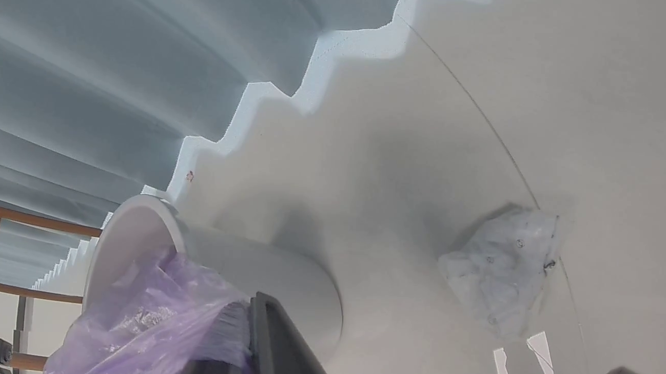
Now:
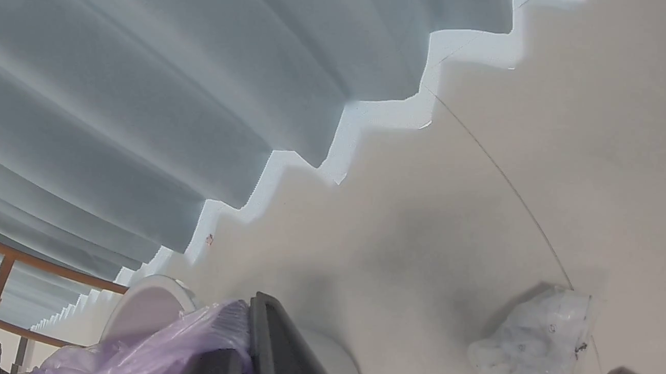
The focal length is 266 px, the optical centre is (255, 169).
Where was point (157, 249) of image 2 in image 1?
[140, 189]
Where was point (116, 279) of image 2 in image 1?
[103, 225]
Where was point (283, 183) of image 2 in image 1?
[259, 114]
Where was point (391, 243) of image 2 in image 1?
[364, 166]
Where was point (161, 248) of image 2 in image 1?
[144, 188]
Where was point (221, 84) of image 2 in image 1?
[193, 13]
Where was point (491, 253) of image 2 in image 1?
[460, 175]
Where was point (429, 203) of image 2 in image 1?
[400, 127]
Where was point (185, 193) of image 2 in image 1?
[164, 131]
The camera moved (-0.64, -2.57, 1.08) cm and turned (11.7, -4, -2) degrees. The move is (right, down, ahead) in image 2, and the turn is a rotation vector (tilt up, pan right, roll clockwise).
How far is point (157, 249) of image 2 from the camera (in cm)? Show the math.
In image 1: (140, 189)
Lens distortion: small
Without the rotation = (140, 189) rotated by (-11.7, 4, 2) degrees = (156, 240)
Disparity in y = 240 - 249 = -9 px, too small to triangulate
Estimated depth ≈ 72.7 cm
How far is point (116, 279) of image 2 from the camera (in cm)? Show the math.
In image 1: (103, 225)
Lens distortion: too large to triangulate
Estimated depth ≈ 83.8 cm
